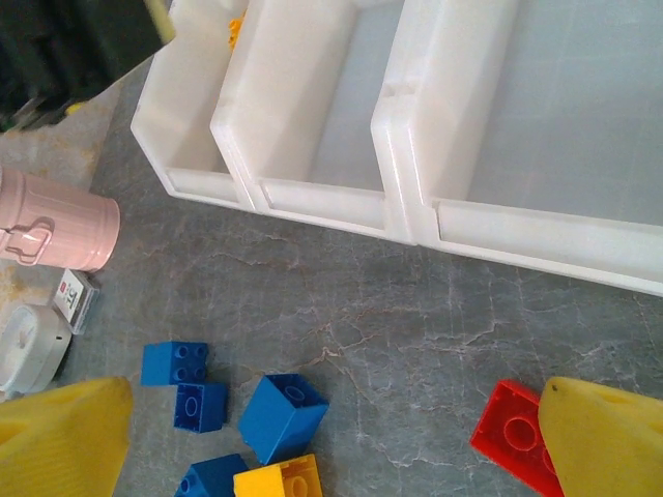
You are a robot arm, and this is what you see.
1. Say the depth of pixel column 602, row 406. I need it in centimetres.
Pixel column 602, row 406 sits about 7.5 centimetres away.
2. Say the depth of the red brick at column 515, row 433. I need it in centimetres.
The red brick at column 515, row 433 sits about 16.8 centimetres away.
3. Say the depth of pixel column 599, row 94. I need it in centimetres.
Pixel column 599, row 94 sits about 19.5 centimetres away.
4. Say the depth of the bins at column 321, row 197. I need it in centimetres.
The bins at column 321, row 197 sits about 23.0 centimetres away.
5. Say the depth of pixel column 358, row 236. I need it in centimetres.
Pixel column 358, row 236 sits about 26.2 centimetres away.
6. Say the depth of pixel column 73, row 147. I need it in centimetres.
Pixel column 73, row 147 sits about 58.0 centimetres away.
